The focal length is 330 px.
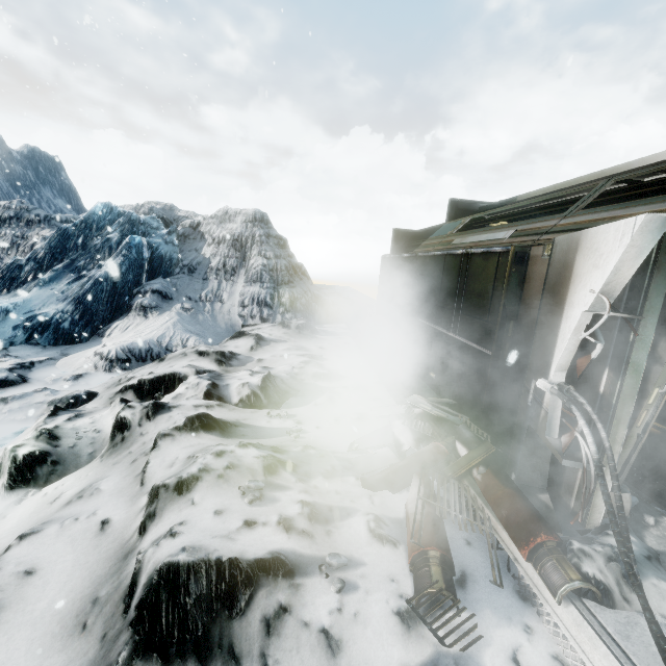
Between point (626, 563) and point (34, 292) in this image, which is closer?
point (626, 563)

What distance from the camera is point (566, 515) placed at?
3312 mm

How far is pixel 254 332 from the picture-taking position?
1104 centimetres

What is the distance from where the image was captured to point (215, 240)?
51.4 feet

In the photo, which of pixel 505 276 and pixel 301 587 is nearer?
pixel 301 587

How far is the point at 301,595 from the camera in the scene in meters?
2.50

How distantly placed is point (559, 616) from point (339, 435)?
3.16 metres

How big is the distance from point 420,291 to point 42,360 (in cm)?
1038

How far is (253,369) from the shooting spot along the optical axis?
773 cm

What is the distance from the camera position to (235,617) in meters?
2.39

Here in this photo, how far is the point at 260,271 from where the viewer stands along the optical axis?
46.2ft

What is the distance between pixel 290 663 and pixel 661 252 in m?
4.08

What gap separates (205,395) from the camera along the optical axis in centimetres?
577

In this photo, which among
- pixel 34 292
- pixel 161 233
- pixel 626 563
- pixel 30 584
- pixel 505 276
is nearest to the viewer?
pixel 626 563

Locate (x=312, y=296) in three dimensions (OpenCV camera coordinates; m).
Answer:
(-0.91, -1.66, 14.94)

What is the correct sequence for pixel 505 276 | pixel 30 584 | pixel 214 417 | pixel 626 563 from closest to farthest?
1. pixel 626 563
2. pixel 30 584
3. pixel 505 276
4. pixel 214 417

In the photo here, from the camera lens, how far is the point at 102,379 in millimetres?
8844

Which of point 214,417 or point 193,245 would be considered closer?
point 214,417

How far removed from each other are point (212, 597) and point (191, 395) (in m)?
3.84

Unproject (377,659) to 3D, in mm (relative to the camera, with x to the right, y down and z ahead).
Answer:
(298, 2195, 2240)

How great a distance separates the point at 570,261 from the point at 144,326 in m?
12.2

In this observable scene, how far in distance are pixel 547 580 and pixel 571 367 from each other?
6.49 feet

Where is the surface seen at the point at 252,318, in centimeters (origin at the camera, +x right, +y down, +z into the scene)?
(-317, -55, 1308)
